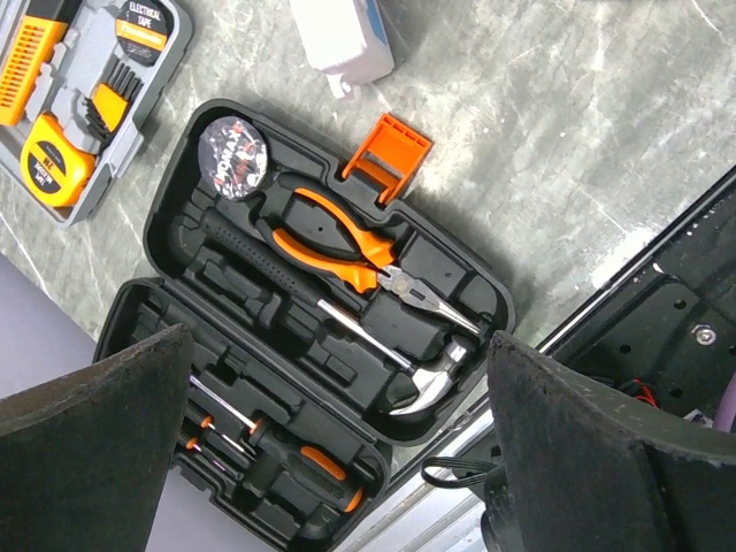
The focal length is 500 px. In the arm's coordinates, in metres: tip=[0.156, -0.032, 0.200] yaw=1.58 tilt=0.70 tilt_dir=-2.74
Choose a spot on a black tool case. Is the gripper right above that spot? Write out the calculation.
Black tool case: at (291, 368)
Spot straight below the gripper: (434, 245)
Gap right in the picture ≈ -0.099 m
Gap up in the picture ≈ -0.097 m
Picture right, in the arm's axes = (cos(yaw), sin(yaw)) = (cos(1.58), sin(1.58)) = (-0.009, 1.000)
Picture up, in the arm's axes = (-sin(yaw), cos(yaw)) = (-1.000, -0.009)
Move = gap right * picture right + gap up * picture up = -0.099 * (-0.009, 1.000) + (-0.097) * (-1.000, -0.009) = (0.098, -0.098) m
Target = tip + move = (0.156, -0.032) + (0.098, -0.098) = (0.254, -0.130) m
Length of the move = sqrt(0.098^2 + (-0.098)^2) = 0.139 m
Lined up (within 0.02 m)? 0.139 >= 0.02, so no
